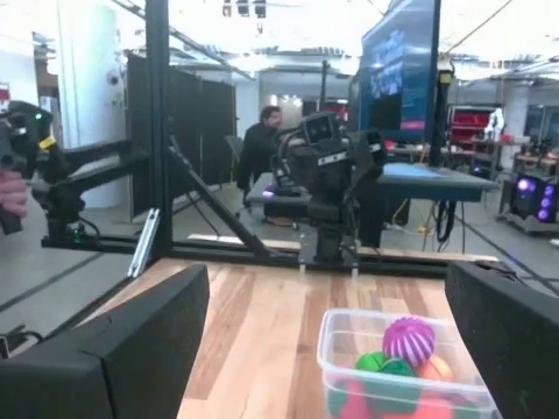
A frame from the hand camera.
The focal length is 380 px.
**Question:** Depth reading at the spiky purple ball near 408,339 (centimeters)?
**Answer:** 38.2 cm

**Question:** Next, the distance between the spot at 223,169 and the spiky purple ball near 408,339. Answer in centimeters.
**Answer:** 434.8 cm

**Question:** Estimate depth: the spot at 196,249. Answer in centimeters.
**Answer:** 83.7 cm

